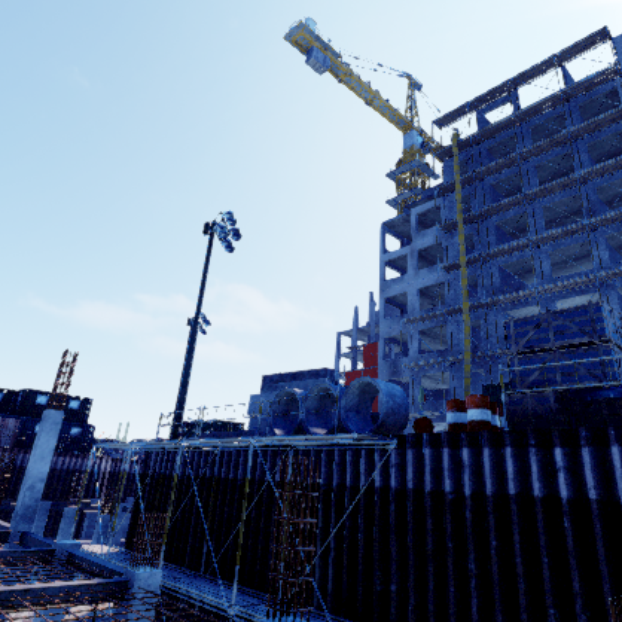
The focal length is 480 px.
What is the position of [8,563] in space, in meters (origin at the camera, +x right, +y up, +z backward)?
(-7.57, -6.25, -12.97)

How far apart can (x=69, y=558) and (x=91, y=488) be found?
32.0 metres

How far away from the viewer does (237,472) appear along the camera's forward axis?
665 inches

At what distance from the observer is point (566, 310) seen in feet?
34.9

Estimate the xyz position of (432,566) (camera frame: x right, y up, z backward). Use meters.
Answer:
(2.62, -5.39, -10.65)

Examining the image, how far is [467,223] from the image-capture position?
4101 cm

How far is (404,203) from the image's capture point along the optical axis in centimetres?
6443

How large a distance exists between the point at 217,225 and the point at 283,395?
10964 millimetres

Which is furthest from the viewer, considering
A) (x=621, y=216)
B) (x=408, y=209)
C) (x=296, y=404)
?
(x=408, y=209)

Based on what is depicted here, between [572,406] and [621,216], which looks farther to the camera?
[621,216]

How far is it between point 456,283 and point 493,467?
32190 mm

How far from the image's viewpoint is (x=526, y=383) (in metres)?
10.9

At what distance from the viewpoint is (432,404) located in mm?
39452

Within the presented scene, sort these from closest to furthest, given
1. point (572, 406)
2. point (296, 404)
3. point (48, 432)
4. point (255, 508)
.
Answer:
point (572, 406) < point (255, 508) < point (296, 404) < point (48, 432)

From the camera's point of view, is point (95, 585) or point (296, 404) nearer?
point (95, 585)

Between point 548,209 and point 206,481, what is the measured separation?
110 feet

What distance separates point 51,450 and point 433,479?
15.1 m

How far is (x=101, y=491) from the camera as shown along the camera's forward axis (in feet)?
143

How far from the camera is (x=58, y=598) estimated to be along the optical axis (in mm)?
10181

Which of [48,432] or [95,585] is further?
[48,432]

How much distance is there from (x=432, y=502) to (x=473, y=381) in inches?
1224

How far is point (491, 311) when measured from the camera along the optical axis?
37441mm

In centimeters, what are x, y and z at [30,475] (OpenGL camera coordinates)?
(-1029, -594, -1867)
